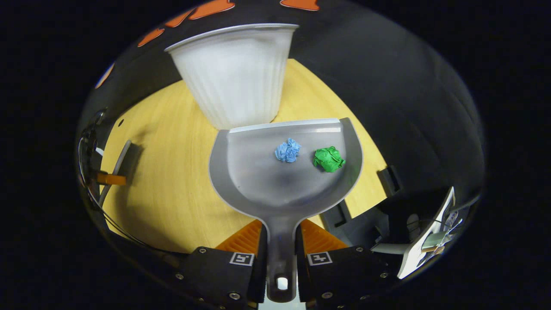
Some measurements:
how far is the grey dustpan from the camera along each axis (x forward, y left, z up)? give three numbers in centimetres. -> 17.3, 2.3, -3.4
